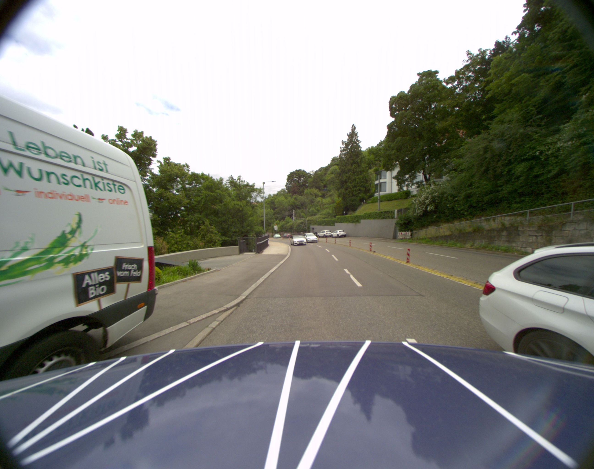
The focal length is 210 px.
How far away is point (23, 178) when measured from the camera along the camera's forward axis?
1.61 m

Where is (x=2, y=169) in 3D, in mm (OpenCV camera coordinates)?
(-2135, -487, 1507)

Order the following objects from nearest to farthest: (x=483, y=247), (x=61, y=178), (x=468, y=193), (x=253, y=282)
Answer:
(x=61, y=178) < (x=253, y=282) < (x=483, y=247) < (x=468, y=193)

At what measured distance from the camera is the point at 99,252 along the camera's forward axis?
2.12 metres

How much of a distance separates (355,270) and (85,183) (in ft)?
28.8

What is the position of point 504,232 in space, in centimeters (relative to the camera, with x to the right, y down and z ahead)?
(1224, -25, 1238)

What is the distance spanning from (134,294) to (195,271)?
589 centimetres

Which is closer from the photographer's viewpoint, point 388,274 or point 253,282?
point 253,282

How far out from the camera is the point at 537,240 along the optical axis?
10399 millimetres

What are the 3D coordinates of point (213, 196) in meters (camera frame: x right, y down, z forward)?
(-8.94, -4.24, 22.15)

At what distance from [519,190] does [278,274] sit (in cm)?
1570

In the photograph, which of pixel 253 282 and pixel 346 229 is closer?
pixel 253 282

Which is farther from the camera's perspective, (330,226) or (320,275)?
(330,226)

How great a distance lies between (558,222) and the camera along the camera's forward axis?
9.56 metres

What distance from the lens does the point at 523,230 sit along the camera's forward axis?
11.2 m

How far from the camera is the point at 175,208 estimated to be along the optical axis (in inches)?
1111

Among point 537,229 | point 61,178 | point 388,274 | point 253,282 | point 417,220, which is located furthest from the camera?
point 417,220

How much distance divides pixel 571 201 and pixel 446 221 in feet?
33.0

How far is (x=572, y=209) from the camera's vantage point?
9329mm

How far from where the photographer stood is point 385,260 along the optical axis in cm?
1214

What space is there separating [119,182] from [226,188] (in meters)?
23.8

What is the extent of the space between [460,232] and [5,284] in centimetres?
2100

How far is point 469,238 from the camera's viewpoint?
15197mm
